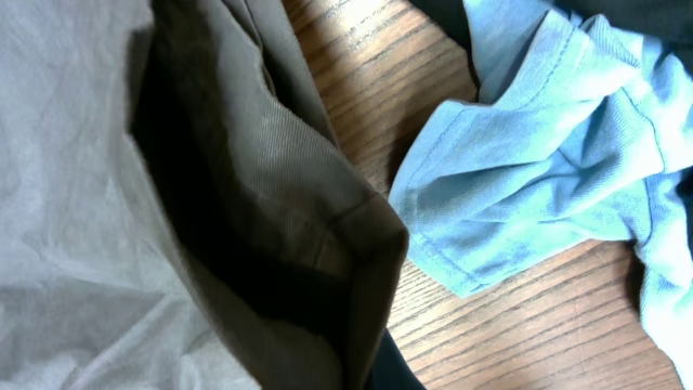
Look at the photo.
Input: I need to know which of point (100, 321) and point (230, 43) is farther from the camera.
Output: point (100, 321)
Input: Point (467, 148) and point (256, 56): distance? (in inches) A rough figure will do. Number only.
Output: 4
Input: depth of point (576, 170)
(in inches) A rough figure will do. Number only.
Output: 6
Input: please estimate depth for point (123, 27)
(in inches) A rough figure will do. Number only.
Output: 7
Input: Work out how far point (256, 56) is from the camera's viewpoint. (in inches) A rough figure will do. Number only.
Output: 6
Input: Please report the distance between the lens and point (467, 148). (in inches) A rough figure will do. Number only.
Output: 6
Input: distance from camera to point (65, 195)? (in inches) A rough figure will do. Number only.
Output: 8
